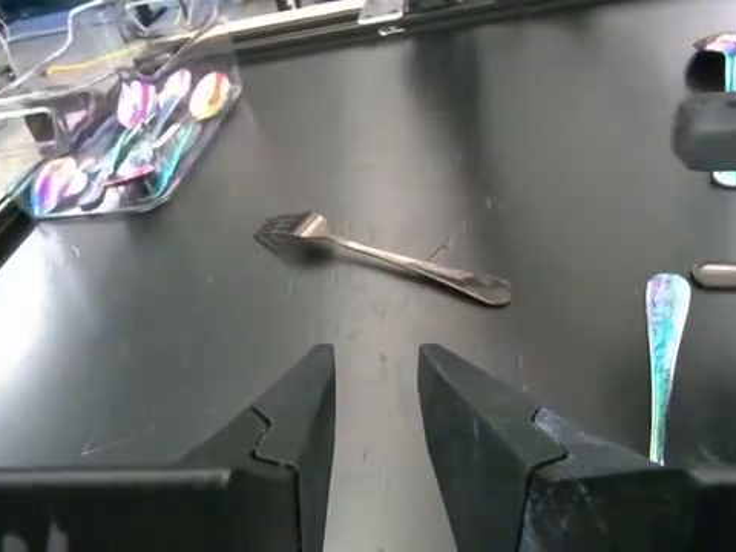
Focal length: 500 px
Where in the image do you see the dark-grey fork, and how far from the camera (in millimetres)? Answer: (x=382, y=262), 296 mm
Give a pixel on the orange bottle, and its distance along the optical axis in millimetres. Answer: Not found.
